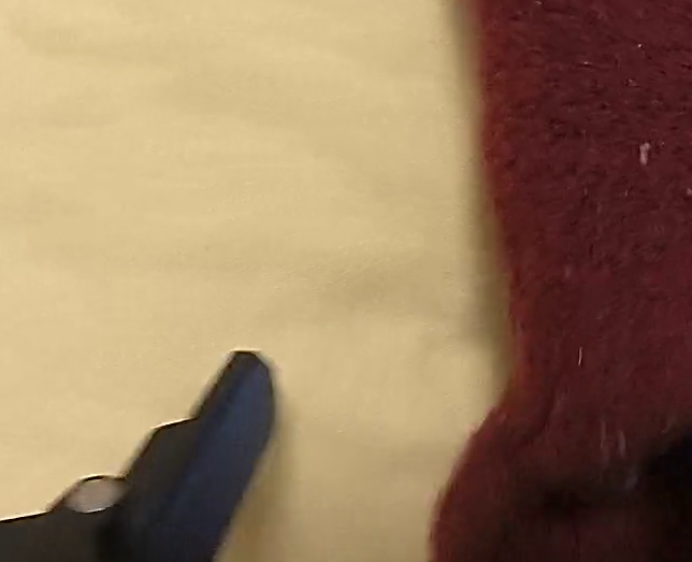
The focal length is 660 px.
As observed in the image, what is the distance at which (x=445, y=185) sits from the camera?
172 mm

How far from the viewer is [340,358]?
170 mm

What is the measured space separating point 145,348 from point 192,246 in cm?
3.2

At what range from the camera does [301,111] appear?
0.185m

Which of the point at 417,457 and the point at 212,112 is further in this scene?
the point at 212,112

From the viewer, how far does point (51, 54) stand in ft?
0.702

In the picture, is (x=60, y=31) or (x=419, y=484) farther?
(x=60, y=31)

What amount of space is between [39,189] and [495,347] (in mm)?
152

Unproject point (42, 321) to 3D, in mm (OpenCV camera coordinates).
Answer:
(-95, 15, 192)

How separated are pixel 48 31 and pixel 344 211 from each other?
5.48 inches

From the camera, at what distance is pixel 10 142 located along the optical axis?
8.26 inches

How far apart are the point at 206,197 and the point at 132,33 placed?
0.230 feet

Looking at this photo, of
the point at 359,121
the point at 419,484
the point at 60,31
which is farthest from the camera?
the point at 60,31

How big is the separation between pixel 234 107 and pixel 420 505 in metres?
0.122

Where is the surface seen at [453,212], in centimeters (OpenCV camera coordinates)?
(2.8, -1.8, 17.0)

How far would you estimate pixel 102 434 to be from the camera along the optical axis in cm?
17.8

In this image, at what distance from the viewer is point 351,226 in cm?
17.5

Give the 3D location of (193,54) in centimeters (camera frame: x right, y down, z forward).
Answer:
(-5.0, -7.0, 19.8)

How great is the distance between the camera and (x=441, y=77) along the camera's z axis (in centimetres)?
17.8

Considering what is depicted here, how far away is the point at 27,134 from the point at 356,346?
137 millimetres

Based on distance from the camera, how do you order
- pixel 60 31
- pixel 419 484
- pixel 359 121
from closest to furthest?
pixel 419 484, pixel 359 121, pixel 60 31

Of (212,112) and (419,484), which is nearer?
(419,484)

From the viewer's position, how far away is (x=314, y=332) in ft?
0.567
